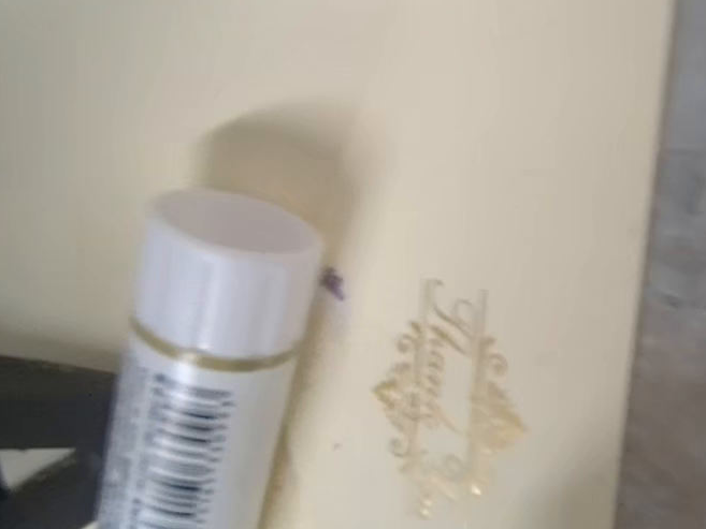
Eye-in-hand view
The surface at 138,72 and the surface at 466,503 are 8.9 centimeters apart.
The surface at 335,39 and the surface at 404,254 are 3.2 centimeters apart.
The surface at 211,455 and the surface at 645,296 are 6.5 centimeters apart.
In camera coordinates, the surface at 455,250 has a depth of 10.5 centimeters.
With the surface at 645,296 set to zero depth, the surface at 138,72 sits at 4.2 centimeters.
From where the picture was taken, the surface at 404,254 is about 10.9 centimeters away.
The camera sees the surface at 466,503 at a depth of 10.8 centimeters.
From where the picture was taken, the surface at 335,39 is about 11.1 centimeters away.
